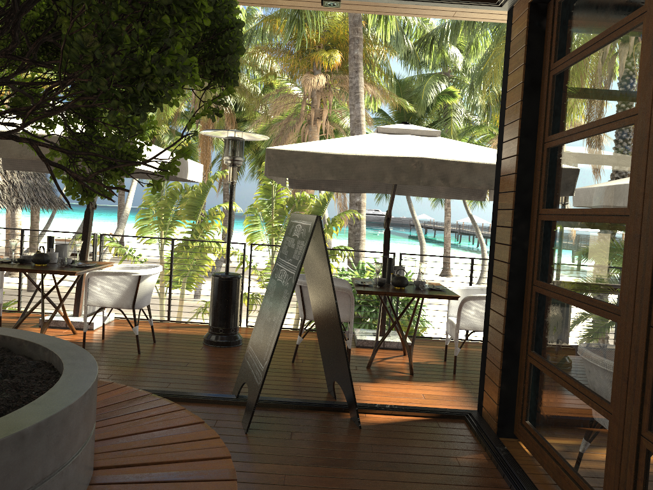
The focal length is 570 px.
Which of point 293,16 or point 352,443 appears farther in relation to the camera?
point 293,16

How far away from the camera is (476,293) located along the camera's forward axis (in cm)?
569

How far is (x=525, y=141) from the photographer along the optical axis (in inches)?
144

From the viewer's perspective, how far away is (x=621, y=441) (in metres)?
2.44

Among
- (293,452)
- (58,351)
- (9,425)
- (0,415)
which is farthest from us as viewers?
(293,452)

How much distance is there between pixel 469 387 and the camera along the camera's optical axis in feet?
15.8

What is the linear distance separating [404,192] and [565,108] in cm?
341

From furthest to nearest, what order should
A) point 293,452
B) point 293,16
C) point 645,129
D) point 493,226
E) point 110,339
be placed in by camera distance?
point 293,16, point 110,339, point 493,226, point 293,452, point 645,129

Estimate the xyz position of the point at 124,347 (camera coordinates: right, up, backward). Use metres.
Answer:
(-1.94, -1.08, -5.41)

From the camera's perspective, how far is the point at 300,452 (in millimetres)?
3319

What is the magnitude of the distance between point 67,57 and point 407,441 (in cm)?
315

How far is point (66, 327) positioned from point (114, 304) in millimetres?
1218

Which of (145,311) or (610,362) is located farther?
(145,311)

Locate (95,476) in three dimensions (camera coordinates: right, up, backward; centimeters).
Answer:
(-74, -78, -181)

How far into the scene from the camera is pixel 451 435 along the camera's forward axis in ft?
12.2

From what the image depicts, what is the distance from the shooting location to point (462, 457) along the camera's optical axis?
3402 mm

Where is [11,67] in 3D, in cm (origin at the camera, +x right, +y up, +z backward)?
(-136, 72, -244)

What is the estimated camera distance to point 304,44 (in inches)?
768

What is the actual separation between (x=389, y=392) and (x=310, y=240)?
66.2 inches

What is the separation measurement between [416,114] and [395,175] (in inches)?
1172

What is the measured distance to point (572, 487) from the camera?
2865 millimetres

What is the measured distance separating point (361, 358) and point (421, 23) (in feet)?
66.7
